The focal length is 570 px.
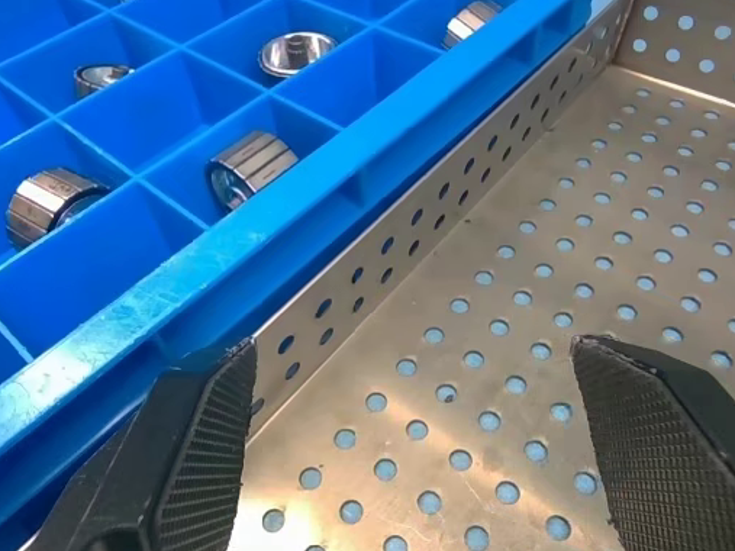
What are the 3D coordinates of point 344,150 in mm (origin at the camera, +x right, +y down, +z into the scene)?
(-7, -38, 175)

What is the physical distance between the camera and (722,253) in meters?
0.222

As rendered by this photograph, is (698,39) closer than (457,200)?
No

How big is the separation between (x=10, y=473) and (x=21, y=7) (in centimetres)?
25.0

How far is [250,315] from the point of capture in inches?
6.50

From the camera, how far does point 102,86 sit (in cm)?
23.6

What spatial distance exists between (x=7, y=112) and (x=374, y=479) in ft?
0.712

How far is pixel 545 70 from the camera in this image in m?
0.228

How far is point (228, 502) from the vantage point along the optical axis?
8.2cm

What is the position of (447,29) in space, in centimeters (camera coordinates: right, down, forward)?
(3.8, -11.6, 27.3)

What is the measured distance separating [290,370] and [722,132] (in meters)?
0.224

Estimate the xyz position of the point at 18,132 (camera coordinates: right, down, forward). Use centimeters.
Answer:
(-15.4, -6.3, 24.6)

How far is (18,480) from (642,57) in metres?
0.306

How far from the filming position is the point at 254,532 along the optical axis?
160 millimetres

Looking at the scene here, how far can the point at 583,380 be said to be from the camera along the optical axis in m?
0.102

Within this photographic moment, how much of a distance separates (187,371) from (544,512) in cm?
12.3

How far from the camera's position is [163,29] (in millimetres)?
281

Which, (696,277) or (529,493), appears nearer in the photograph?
(529,493)

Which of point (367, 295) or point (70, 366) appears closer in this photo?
point (70, 366)

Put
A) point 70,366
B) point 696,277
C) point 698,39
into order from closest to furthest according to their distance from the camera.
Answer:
point 70,366 → point 696,277 → point 698,39

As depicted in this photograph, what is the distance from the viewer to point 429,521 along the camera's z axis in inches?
6.33

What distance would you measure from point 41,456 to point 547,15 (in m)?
0.227

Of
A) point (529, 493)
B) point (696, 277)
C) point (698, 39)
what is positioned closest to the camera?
point (529, 493)
